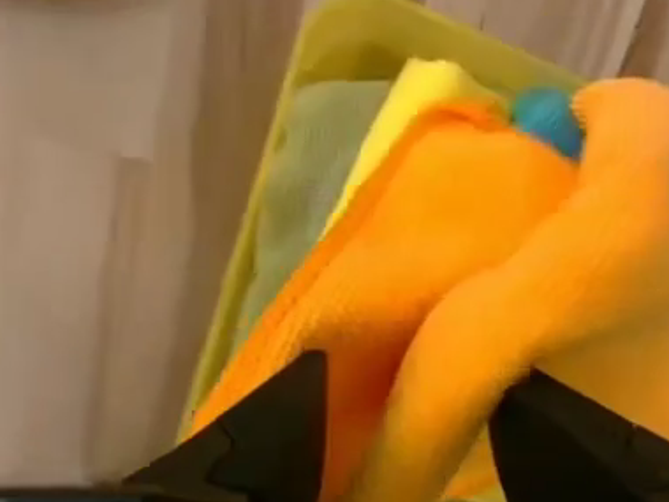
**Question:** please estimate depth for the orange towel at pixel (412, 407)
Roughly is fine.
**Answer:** 9 cm

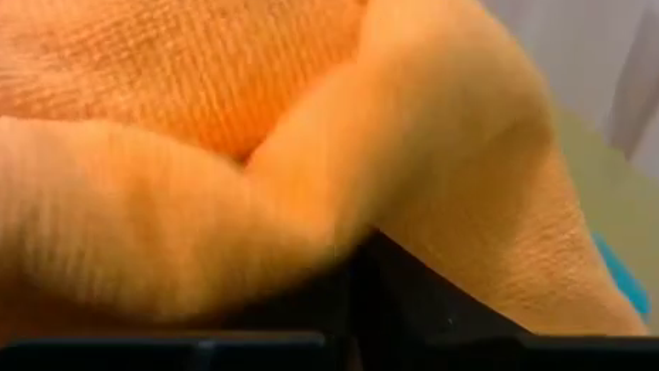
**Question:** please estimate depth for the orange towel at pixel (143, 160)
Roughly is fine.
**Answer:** 8 cm

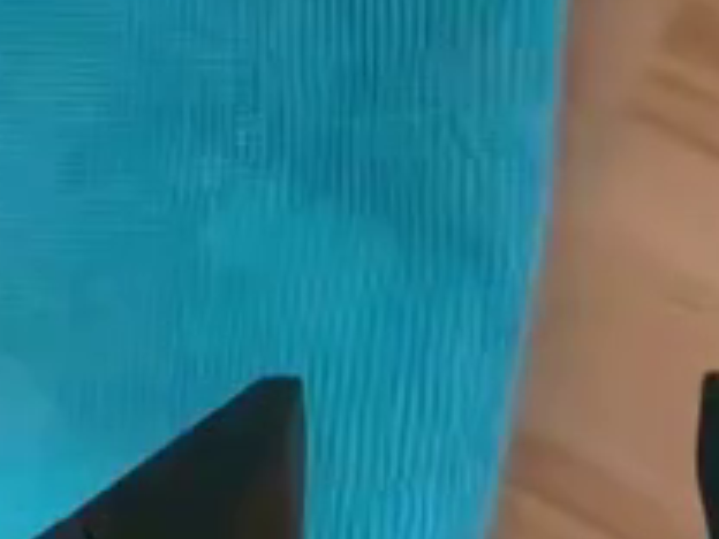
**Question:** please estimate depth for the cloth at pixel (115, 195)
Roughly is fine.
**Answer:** 19 cm

